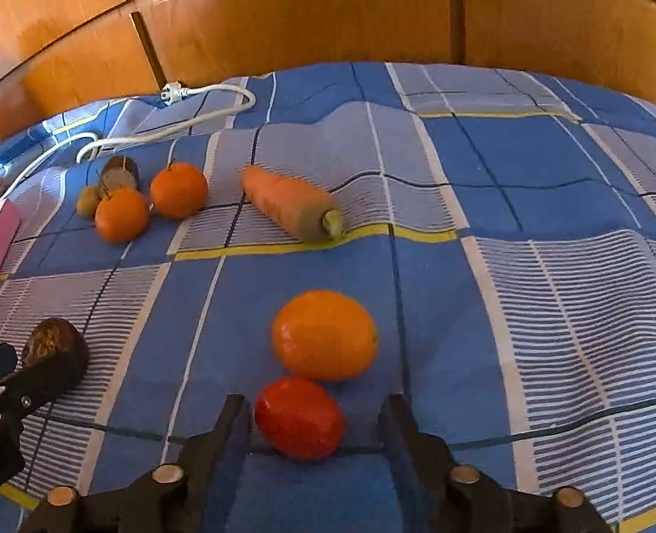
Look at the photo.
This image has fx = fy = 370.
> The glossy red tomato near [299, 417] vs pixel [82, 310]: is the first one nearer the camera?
yes
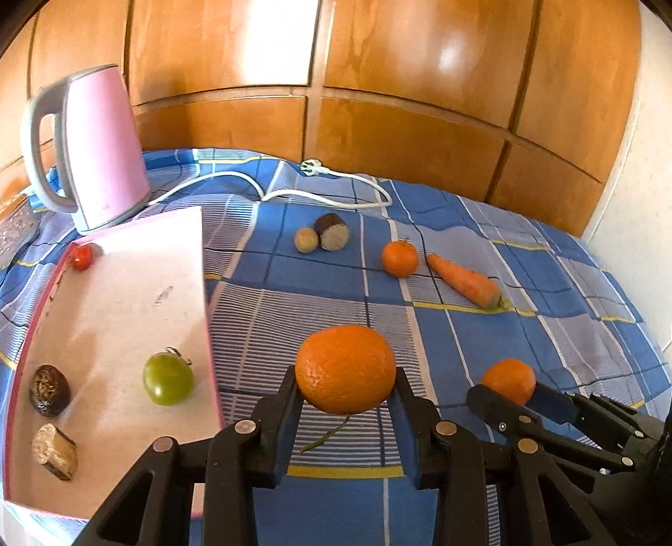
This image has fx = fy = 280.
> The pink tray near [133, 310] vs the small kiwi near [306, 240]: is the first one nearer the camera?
yes
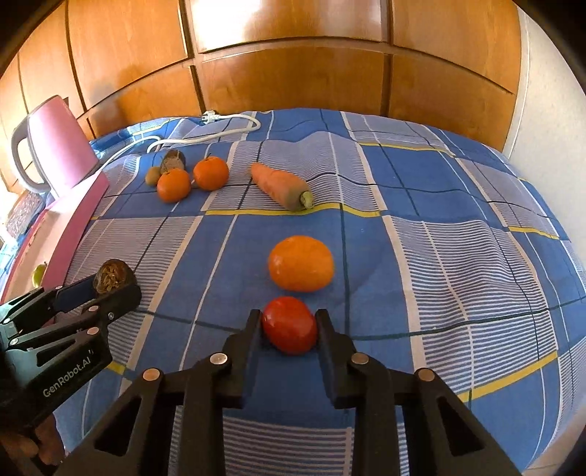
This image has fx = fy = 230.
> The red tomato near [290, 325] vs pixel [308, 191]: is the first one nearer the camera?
yes
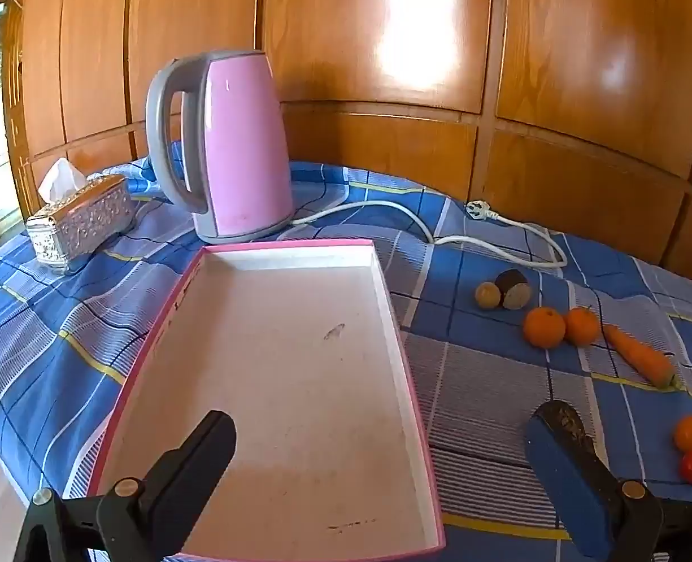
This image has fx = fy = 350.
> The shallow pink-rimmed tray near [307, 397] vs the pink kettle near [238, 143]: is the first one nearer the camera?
yes
